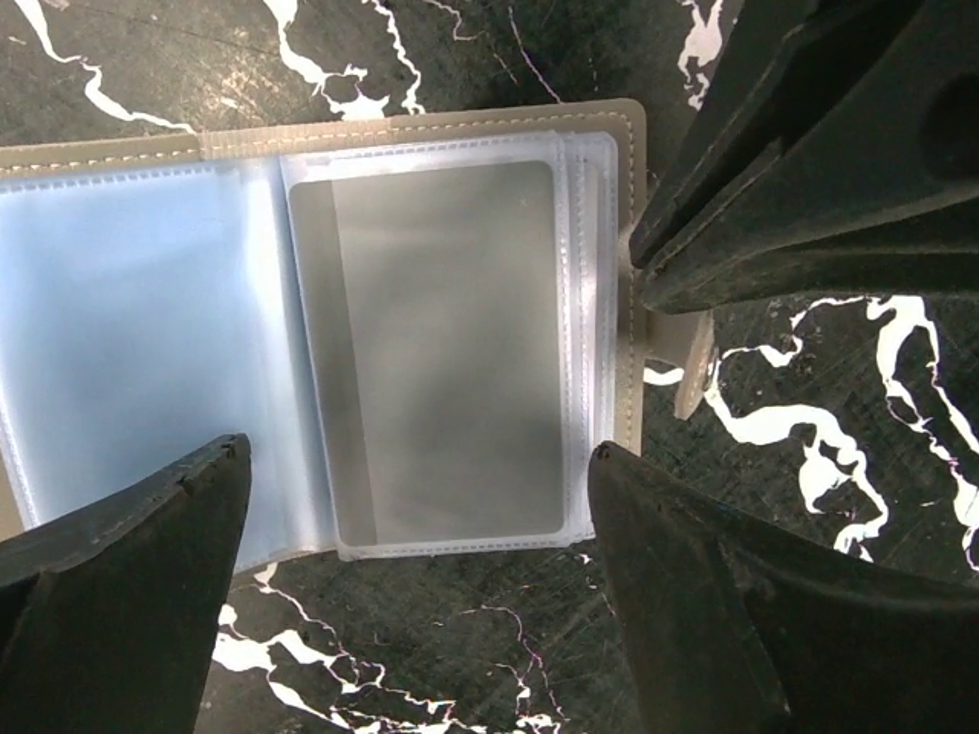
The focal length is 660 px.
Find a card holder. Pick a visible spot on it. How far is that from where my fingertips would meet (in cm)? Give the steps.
Where the fingertips would meet: pixel (416, 452), depth: about 14.9 cm
Card holder: pixel (337, 297), depth: about 14.0 cm
Ahead = object depth - fingertip depth = 14.0 - 14.9 = -0.9 cm
Right of the fingertips: about -1.7 cm
Down from the fingertips: about -3.4 cm
Distance = sqrt(ahead^2 + right^2 + down^2) = sqrt((-0.9)^2 + (-1.7)^2 + (-3.4)^2) = 3.9 cm
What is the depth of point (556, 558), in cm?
18.9
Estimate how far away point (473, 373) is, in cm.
14.3
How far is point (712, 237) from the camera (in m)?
0.097
